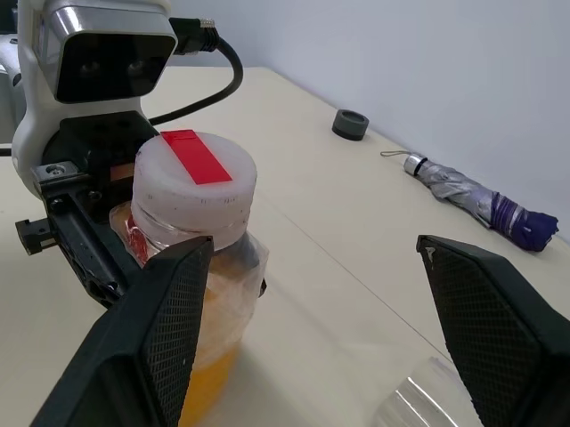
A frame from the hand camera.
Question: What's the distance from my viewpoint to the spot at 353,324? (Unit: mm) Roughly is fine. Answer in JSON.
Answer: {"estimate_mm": 319}

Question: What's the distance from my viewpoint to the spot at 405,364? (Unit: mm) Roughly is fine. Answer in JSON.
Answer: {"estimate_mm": 297}

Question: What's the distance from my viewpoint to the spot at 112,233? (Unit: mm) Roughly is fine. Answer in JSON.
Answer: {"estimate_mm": 130}

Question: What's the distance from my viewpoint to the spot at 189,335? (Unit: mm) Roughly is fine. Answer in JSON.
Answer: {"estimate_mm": 80}

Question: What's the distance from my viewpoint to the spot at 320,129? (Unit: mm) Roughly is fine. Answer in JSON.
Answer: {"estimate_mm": 689}

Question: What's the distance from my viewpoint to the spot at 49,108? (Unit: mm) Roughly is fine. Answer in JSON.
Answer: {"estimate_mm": 149}

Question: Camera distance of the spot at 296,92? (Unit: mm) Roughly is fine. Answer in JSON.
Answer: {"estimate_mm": 844}

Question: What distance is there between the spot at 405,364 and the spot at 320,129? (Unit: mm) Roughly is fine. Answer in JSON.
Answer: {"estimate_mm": 489}

